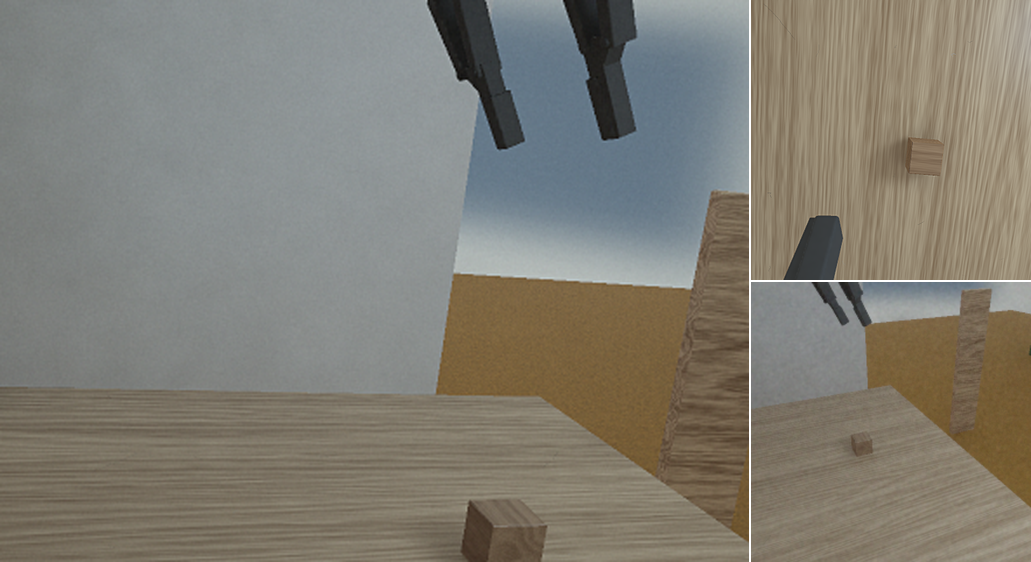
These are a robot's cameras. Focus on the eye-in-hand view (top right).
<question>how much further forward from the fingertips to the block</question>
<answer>17.0 cm.</answer>
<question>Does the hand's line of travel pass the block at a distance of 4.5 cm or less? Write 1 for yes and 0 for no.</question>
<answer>0</answer>
